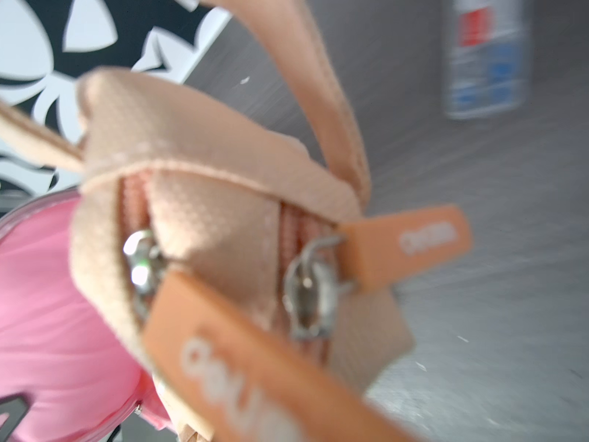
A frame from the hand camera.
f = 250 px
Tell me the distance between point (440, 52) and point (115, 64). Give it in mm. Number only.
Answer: 499
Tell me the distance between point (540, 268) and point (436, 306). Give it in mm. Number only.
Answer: 71
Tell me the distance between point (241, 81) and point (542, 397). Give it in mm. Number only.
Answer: 437
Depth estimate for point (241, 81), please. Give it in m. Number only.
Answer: 0.367
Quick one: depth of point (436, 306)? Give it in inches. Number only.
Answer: 9.2
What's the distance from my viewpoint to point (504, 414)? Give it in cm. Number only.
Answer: 21.1
